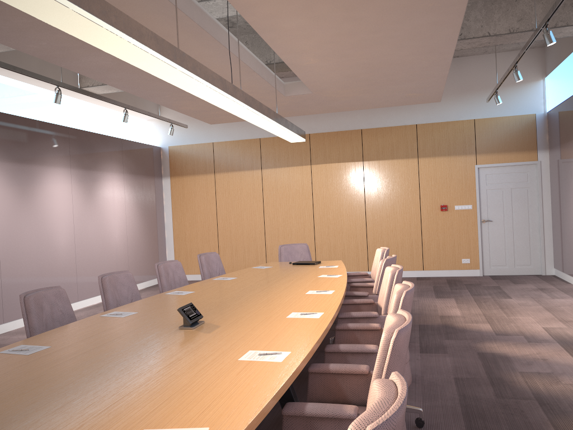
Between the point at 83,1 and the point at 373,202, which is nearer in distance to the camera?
the point at 83,1

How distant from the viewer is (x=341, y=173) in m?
10.2

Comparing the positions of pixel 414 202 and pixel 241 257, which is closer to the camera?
pixel 414 202

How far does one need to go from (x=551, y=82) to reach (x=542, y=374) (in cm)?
654

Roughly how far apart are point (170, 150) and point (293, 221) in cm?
326

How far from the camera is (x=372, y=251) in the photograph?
399 inches

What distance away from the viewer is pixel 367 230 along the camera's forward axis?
10150 millimetres

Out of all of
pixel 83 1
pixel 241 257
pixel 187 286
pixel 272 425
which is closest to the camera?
pixel 83 1

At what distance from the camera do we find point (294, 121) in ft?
34.4

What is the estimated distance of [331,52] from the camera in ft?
17.0

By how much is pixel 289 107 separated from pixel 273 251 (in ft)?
12.3

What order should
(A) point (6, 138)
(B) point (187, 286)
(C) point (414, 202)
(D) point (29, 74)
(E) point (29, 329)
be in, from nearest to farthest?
(E) point (29, 329) < (B) point (187, 286) < (D) point (29, 74) < (A) point (6, 138) < (C) point (414, 202)

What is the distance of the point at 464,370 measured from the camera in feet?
14.3

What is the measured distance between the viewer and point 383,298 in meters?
4.37

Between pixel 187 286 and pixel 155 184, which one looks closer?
pixel 187 286

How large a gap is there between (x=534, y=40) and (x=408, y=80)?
159 centimetres

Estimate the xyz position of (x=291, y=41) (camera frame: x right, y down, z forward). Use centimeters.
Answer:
(5, -166, 475)

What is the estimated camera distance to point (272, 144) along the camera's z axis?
34.8 ft

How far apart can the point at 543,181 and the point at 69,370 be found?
915 cm

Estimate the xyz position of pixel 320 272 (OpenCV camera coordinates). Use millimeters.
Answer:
(394, 656, 5679)

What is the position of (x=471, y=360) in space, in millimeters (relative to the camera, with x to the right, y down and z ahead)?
(1722, 1352, 4621)

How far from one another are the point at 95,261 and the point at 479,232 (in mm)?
7177

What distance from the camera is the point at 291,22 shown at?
4276 millimetres
